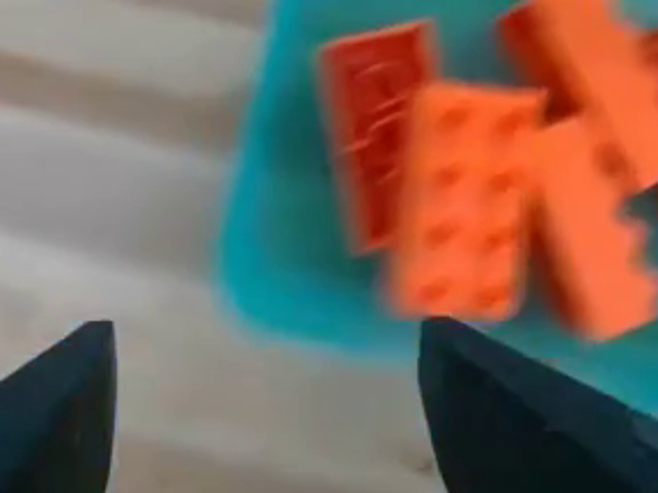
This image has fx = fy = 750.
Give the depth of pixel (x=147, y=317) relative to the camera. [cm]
approx. 25.4 cm
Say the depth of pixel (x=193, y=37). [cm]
approx. 24.6 cm
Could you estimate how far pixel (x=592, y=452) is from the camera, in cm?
approx. 7.1 cm
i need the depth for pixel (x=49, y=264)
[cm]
approx. 24.8 cm
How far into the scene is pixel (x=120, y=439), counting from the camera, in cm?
approx. 25.8 cm
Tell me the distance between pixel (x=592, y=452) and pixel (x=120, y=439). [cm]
approx. 21.6 cm
